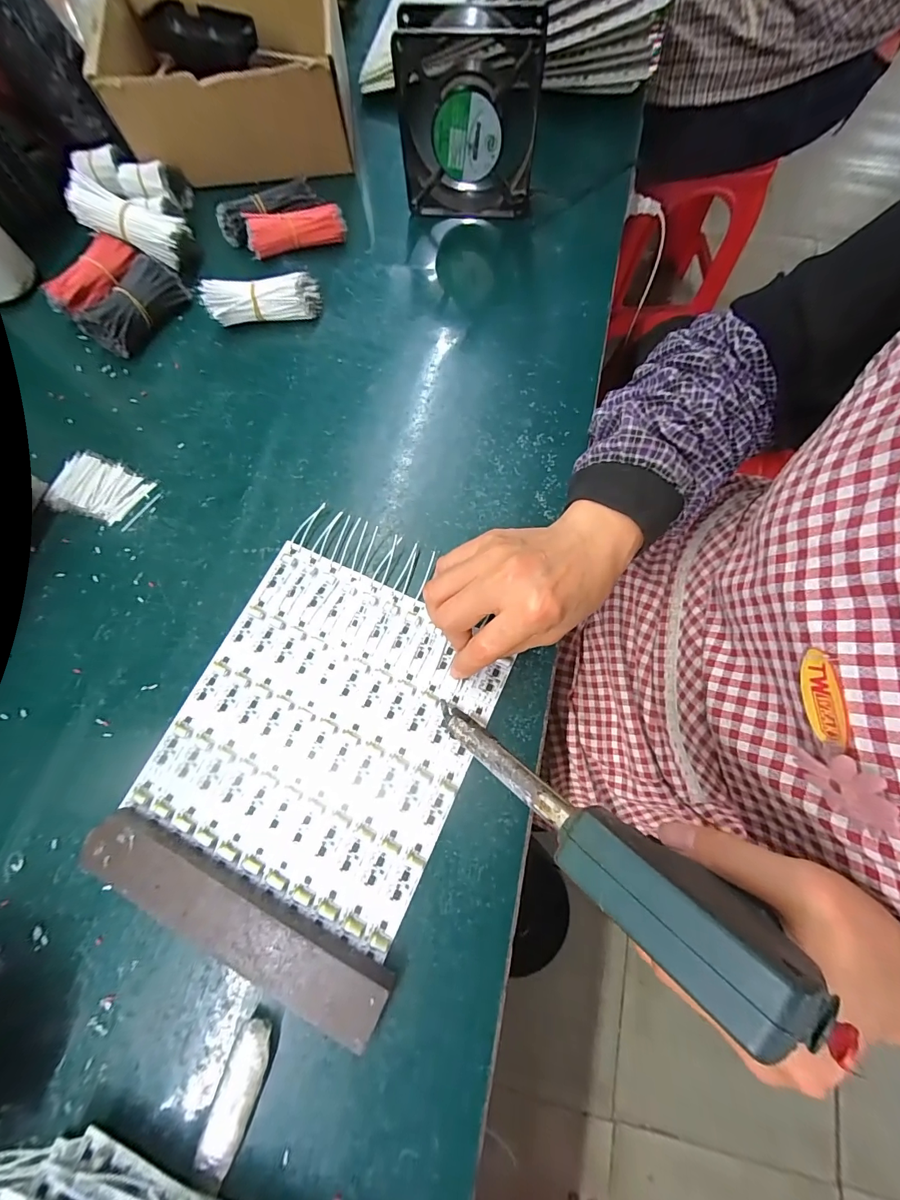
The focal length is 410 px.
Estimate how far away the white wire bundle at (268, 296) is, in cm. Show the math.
Edge pixels: (201, 304), (320, 295)
Physical span ≈ 11.1 cm
Span in the image = √((320 - 201)² + (304 - 295)²) = 119 px
Distance from the camera = focal length × physical span / span in the image = 410 × 11.1 / 119 = 38.2 cm
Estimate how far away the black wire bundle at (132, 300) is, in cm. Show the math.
Edge pixels: (171, 270), (97, 344)
Physical span ≈ 9.7 cm
Span in the image = √((171 - 97)² + (344 - 270)²) = 105 px
Distance from the camera = focal length × physical span / span in the image = 410 × 9.7 / 105 = 37.9 cm
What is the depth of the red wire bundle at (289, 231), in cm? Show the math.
Edge pixels: (247, 238), (346, 225)
Physical span ≈ 9.9 cm
Span in the image = √((346 - 247)² + (238 - 225)²) = 100 px
Distance from the camera = focal length × physical span / span in the image = 410 × 9.9 / 100 = 40.6 cm
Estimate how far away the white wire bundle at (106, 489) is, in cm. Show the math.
Edge pixels: (62, 467), (148, 498)
Physical span ≈ 7.6 cm
Span in the image = √((148 - 62)² + (498 - 467)²) = 91 px
Distance from the camera = focal length × physical span / span in the image = 410 × 7.6 / 91 = 34.2 cm
